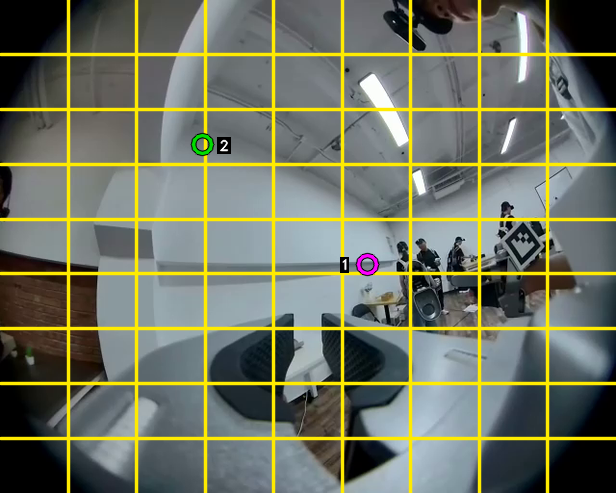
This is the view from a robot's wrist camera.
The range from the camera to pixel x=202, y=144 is 119 cm.
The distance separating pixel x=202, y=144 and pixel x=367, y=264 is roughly 338 cm.
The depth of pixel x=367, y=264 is 299 cm.
